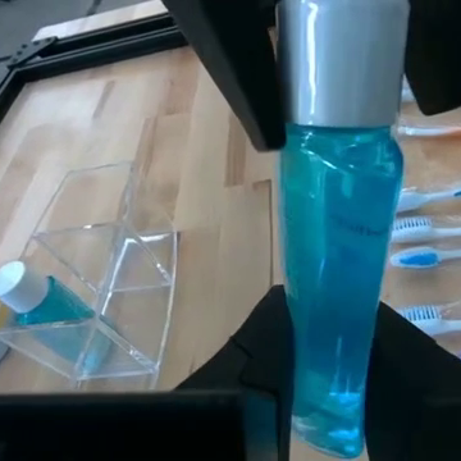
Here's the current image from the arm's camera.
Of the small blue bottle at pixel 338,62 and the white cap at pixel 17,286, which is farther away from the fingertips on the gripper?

The white cap

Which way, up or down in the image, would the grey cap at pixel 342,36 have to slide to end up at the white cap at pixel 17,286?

Down

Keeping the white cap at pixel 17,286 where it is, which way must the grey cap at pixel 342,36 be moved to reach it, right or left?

Left

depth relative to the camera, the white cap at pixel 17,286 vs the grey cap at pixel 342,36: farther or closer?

Farther

